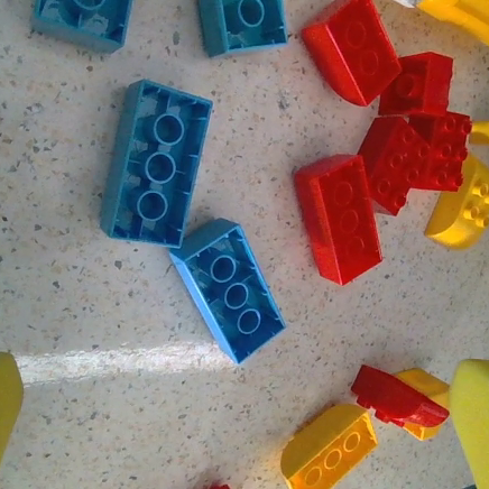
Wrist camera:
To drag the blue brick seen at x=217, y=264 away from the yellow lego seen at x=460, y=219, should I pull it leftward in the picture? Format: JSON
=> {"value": "yes"}
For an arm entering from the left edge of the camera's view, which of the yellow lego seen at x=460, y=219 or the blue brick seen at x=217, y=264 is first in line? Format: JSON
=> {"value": "the blue brick"}
